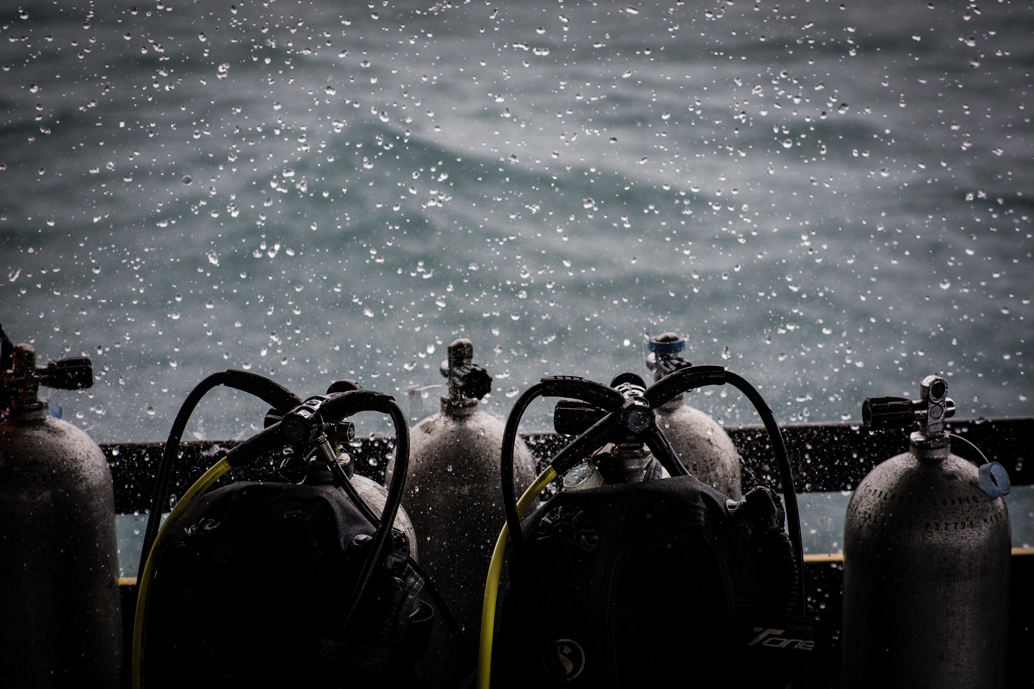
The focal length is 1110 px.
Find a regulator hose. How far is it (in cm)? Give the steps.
Pixel: (396, 480)
Endpoints: (346, 625), (373, 391)
Apparent size = √((373 - 346)² + (625 - 391)²) = 236 px
Real size ≈ 24.7 cm
Distance = focal length × real size / apparent size = 1110 × 24.7 / 236 = 116.2 cm
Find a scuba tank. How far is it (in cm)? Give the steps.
Pixel: (459, 493)
Endpoints: (447, 676), (465, 338)
Apparent size = √((465 - 447)² + (676 - 338)²) = 338 px
Real size ≈ 44.7 cm
Distance = focal length × real size / apparent size = 1110 × 44.7 / 338 = 146.8 cm
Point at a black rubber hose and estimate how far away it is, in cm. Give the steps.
Pixel: (783, 476)
Endpoints: (741, 377), (803, 613)
Apparent size = √((803 - 741)² + (613 - 377)²) = 244 px
Real size ≈ 26.0 cm
Distance = focal length × real size / apparent size = 1110 × 26.0 / 244 = 118.3 cm
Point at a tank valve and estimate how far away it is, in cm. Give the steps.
Pixel: (911, 409)
Endpoints: (861, 418), (953, 402)
Apparent size = √((953 - 861)² + (418 - 402)²) = 93 px
Real size ≈ 11.4 cm
Distance = focal length × real size / apparent size = 1110 × 11.4 / 93 = 136.1 cm
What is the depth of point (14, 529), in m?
1.402
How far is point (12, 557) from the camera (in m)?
1.404
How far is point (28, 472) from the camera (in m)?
1.406
